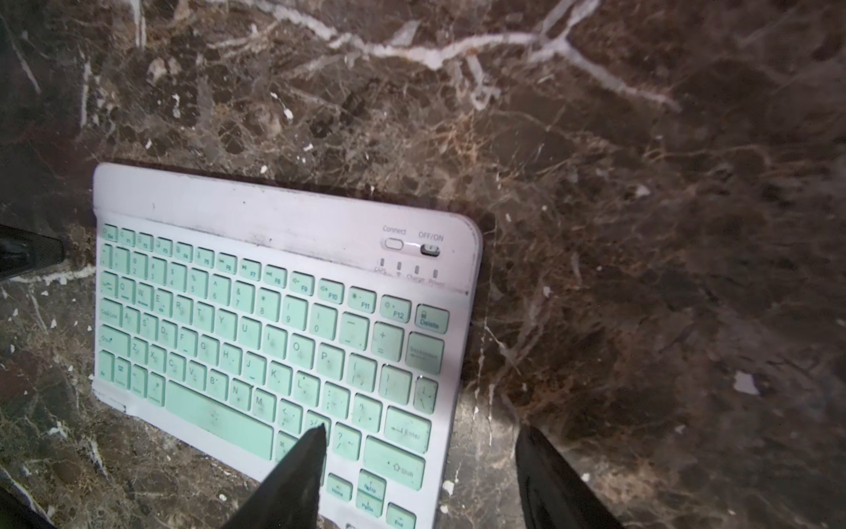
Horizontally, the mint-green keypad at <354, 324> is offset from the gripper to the left.
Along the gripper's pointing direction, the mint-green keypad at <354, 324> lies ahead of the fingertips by 0.049 m.
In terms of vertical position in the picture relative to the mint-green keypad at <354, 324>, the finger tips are further down.
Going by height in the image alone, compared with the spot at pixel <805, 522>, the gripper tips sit higher.
